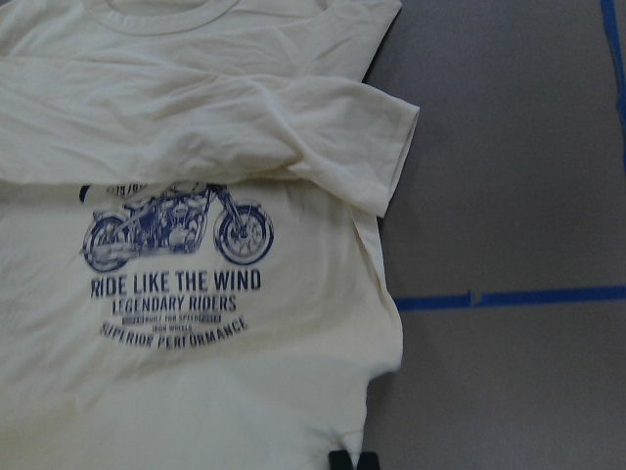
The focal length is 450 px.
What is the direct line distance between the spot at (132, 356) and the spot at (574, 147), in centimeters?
About 39.2 cm.
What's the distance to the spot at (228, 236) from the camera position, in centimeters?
About 37.9 cm.
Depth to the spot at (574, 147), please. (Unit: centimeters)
About 35.4 cm.
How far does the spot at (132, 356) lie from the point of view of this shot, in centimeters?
About 37.2 cm.
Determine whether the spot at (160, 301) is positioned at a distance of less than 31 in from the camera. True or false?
True.
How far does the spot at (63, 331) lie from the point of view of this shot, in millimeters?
About 388 mm.
